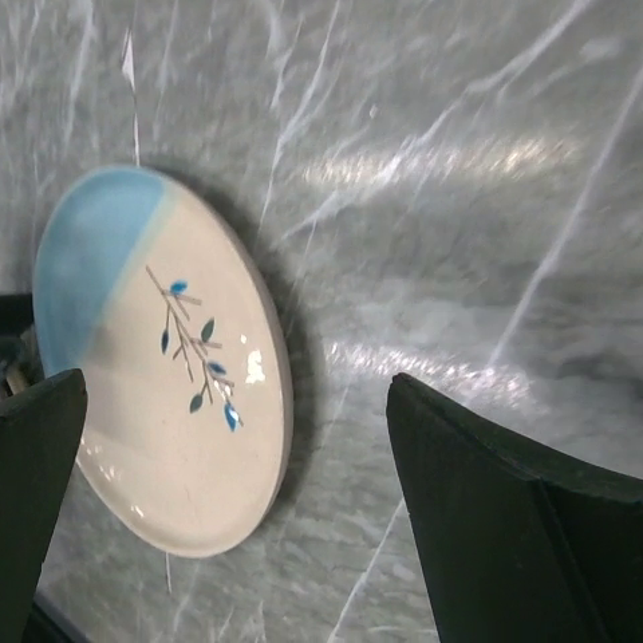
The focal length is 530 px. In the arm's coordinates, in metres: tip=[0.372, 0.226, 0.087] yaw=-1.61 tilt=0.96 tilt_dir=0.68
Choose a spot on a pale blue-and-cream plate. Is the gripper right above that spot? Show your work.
Pale blue-and-cream plate: pixel (168, 362)
Where the gripper would land: (364, 339)
Offset right in the image ≈ -0.106 m
Offset up in the image ≈ -0.028 m
Image right, in the arm's axes = (cos(yaw), sin(yaw)) = (cos(-1.61), sin(-1.61)) = (-0.039, -0.999)
Image up, in the arm's axes = (-sin(yaw), cos(yaw)) = (0.999, -0.039)
Move = offset right × image right + offset up × image up = -0.106 × (-0.039, -0.999) + (-0.028) × (0.999, -0.039) = (-0.024, 0.107) m
Goal = tip + move = (0.372, 0.226) + (-0.024, 0.107) = (0.348, 0.333) m
Distance to move = √((-0.024)² + 0.107²) = 0.110 m
Lined up (within 0.02 m)? 0.110 ≥ 0.02, so no
